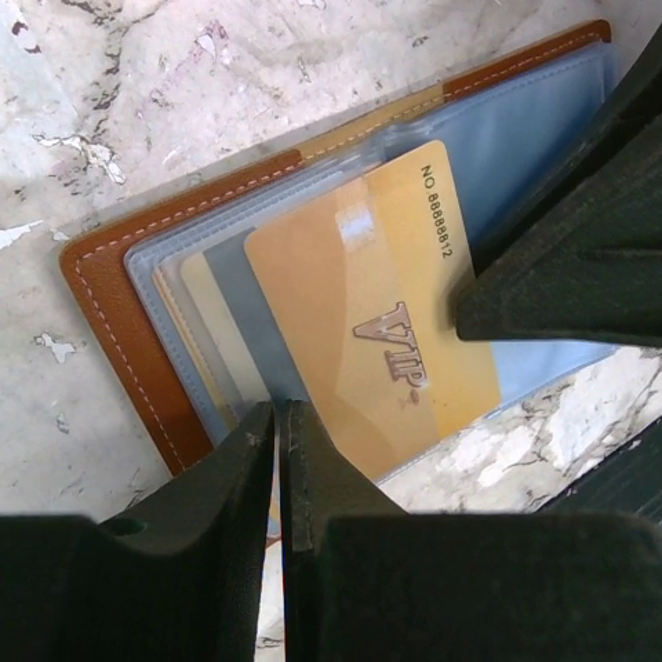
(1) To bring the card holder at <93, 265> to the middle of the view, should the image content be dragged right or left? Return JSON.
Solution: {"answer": "right"}
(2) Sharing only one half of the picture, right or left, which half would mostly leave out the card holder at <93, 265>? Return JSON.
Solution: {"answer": "right"}
